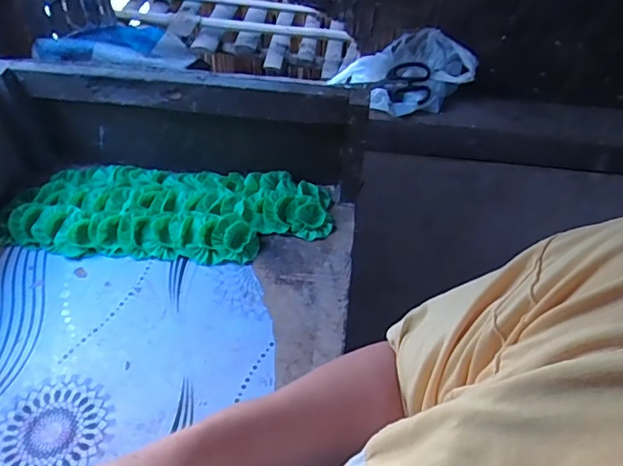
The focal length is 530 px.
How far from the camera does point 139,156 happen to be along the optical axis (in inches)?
35.33

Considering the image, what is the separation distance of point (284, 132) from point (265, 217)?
0.130m

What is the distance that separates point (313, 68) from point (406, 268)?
1.416ft

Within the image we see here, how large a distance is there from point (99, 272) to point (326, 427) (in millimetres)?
491

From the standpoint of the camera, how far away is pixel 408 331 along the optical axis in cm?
40.3

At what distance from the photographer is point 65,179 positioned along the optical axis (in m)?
0.830

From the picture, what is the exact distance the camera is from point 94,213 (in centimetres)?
75.7

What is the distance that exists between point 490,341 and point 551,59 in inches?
27.51

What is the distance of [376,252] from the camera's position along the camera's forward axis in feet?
3.422

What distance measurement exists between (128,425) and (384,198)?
556 mm

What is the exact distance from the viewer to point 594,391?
0.706ft

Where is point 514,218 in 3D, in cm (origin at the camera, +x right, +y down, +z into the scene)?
(34.7, -2.5, 90.6)

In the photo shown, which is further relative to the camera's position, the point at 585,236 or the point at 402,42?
the point at 402,42

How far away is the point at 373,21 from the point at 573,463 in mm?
747

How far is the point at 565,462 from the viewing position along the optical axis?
212 mm

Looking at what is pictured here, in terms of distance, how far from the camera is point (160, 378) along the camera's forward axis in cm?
62.9

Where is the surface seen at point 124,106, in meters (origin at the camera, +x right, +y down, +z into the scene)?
(-0.277, -0.188, 0.786)

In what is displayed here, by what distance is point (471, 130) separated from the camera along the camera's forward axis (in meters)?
0.815

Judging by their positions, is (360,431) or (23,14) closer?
(360,431)

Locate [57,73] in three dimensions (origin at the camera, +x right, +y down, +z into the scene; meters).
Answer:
(-0.362, -0.227, 0.754)

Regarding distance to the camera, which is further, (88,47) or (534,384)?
(88,47)

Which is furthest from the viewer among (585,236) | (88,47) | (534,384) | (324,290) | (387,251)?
(387,251)

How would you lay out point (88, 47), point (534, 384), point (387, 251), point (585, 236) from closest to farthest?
point (534, 384), point (585, 236), point (88, 47), point (387, 251)
